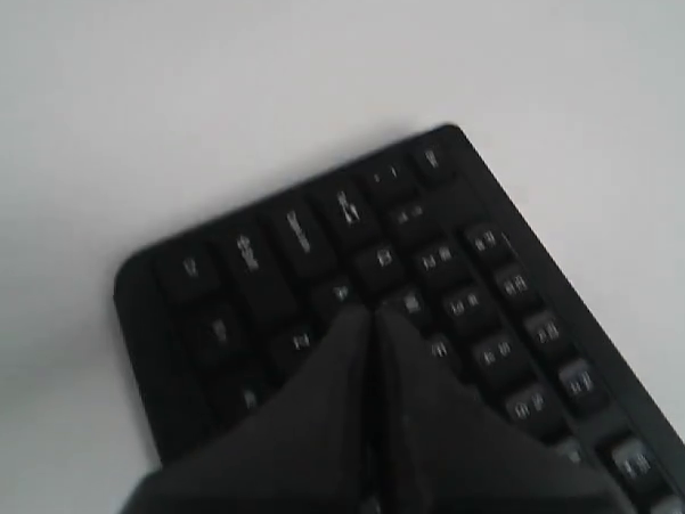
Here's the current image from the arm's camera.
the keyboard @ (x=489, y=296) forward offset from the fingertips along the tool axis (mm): 69
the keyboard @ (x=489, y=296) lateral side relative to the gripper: right
